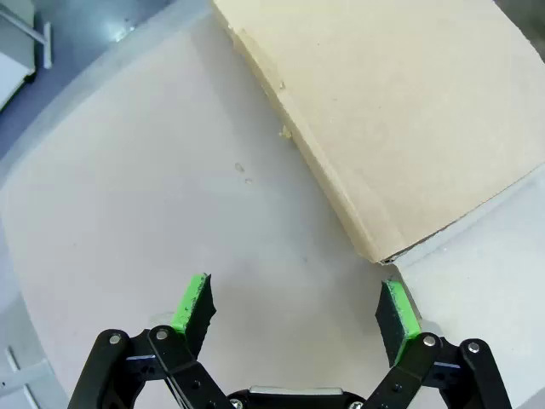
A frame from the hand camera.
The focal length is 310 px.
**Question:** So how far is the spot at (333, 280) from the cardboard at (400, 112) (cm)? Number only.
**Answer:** 14.2

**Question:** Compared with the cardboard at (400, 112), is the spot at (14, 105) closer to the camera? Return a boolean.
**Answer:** False

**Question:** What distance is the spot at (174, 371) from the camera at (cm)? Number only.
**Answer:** 8.0

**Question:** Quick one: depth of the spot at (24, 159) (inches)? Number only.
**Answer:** 11.9

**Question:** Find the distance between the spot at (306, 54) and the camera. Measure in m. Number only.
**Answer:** 0.139

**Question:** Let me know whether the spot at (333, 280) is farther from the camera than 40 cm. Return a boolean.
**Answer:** False

